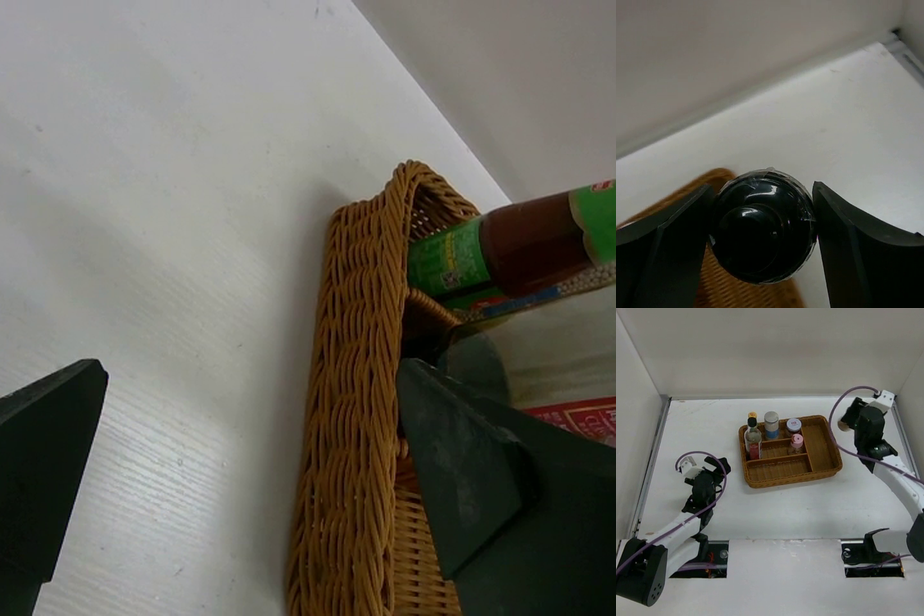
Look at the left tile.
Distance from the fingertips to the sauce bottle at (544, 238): 19.0 cm.
